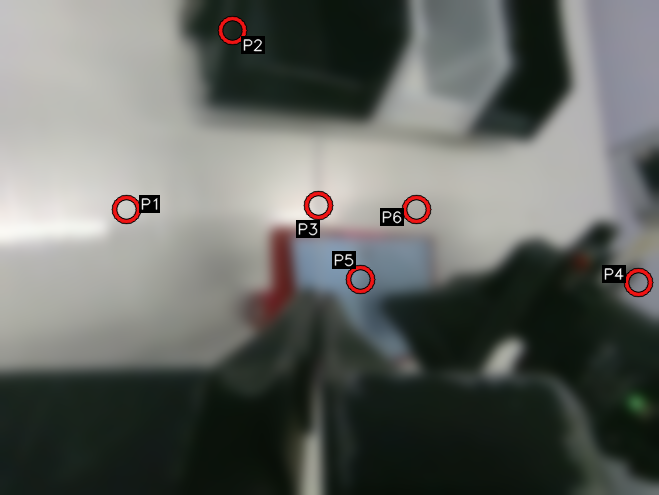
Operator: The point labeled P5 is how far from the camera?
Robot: 304 millimeters
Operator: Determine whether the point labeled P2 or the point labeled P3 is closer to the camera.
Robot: The point labeled P2
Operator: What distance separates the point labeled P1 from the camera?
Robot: 215 millimeters
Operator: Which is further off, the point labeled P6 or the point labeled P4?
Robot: The point labeled P4
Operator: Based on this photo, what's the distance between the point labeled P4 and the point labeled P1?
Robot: 772 millimeters
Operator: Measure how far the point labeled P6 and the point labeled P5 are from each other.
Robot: 94 millimeters
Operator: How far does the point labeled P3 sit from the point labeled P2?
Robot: 128 millimeters
